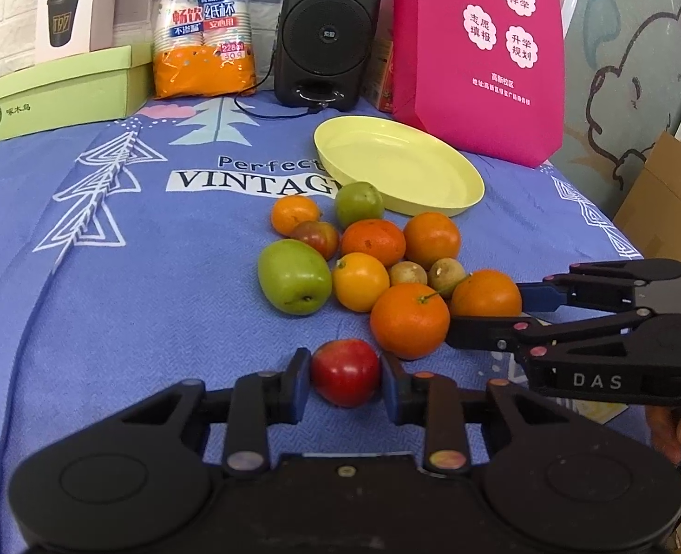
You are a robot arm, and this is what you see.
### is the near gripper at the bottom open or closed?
Partly open, around a fruit

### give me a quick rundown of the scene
A table with a blue patterned cloth holds a cluster of mixed fruit in front of an empty yellow plate. A black gripper in the foreground has its jaws around a red fruit, and another black gripper reaches in from the right. A speaker, a pink bag and some packaging sit along the back.

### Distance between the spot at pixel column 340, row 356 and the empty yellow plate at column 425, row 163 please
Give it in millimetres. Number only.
309

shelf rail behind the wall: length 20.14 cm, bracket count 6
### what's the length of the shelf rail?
20.14 cm

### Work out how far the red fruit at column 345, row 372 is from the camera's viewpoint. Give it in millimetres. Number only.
139

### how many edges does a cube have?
A cube has 12 edges.

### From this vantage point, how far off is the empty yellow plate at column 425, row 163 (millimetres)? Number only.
385

